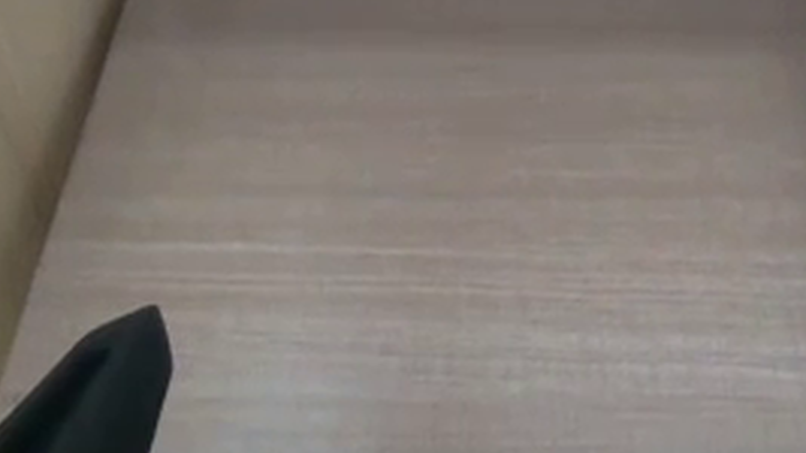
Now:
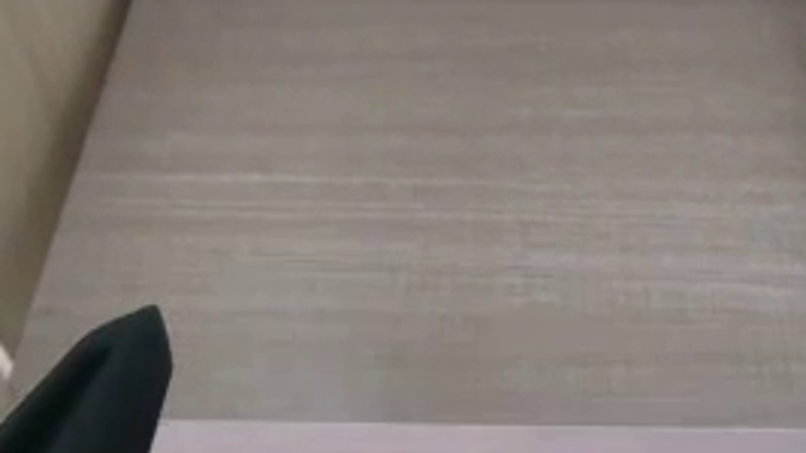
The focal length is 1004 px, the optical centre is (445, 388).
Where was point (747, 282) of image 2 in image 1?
[759, 364]
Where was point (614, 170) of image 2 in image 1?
[617, 238]
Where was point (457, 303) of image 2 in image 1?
[451, 388]
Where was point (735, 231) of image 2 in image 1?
[746, 306]
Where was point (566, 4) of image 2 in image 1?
[566, 53]
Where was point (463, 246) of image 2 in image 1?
[457, 323]
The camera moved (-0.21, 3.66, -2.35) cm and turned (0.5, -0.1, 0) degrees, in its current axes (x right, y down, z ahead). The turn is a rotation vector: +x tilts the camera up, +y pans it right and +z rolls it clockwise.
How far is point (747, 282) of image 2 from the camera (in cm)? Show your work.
Same point in image 1: (759, 364)
Lens distortion: small
Without the rotation = (759, 364) rotated by (-0.5, 0.1, 0) degrees = (761, 373)
Disparity in y = 373 - 282 = 91 px
Pixels from centre = 373 - 388 = -15 px
Depth = (focal length × move down - pixels from centre × move ahead) / disparity = (1004 × 3.66 - (-15) × (-2.35)) / 91 = (3674.64 - 35.25) / 91 = 3639.39 / 91 = 40.0 cm
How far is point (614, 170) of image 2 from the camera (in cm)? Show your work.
Same point in image 1: (617, 238)
Lens distortion: small
Without the rotation = (617, 238) rotated by (-0.5, 0.1, 0) degrees = (619, 247)
Disparity in y = 247 - 170 = 77 px
Pixels from centre = 247 - 388 = -141 px
Depth = (focal length × move down - pixels from centre × move ahead) / disparity = (1004 × 3.66 - (-141) × (-2.35)) / 77 = (3674.64 - 331.35) / 77 = 3343.29 / 77 = 43.4 cm
